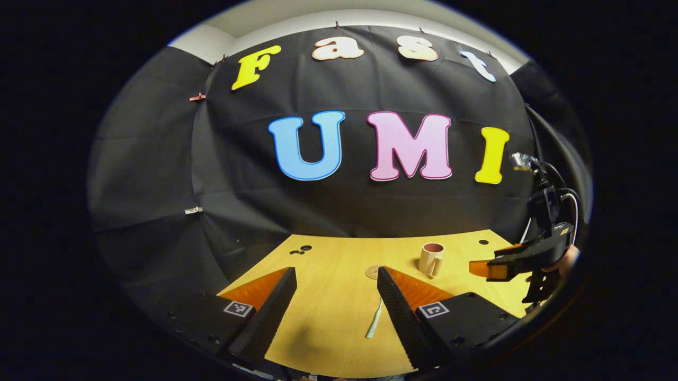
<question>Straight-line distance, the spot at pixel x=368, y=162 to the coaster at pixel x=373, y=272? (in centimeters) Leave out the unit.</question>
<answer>46.5</answer>
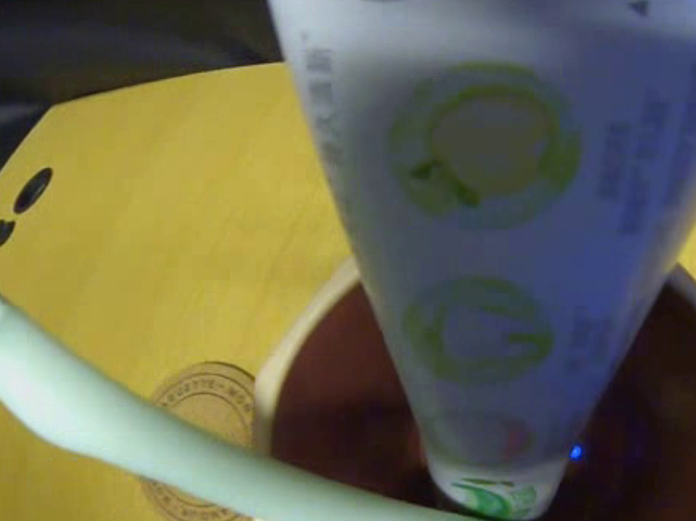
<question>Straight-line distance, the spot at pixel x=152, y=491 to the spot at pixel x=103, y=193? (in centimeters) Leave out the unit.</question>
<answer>24.7</answer>
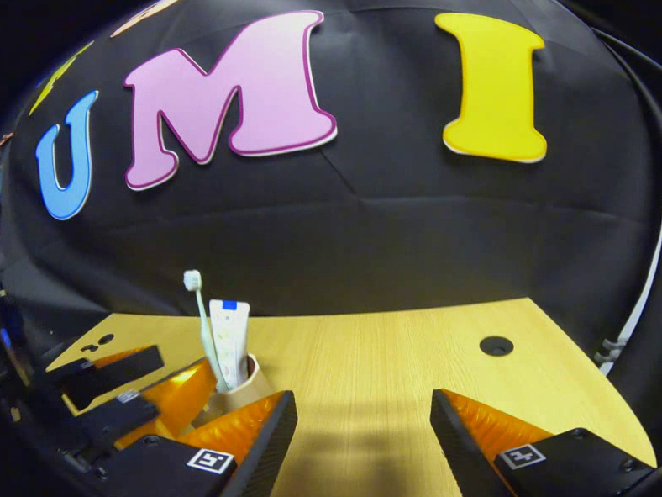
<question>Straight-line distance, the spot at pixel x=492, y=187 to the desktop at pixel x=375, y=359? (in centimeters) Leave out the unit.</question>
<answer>33.8</answer>
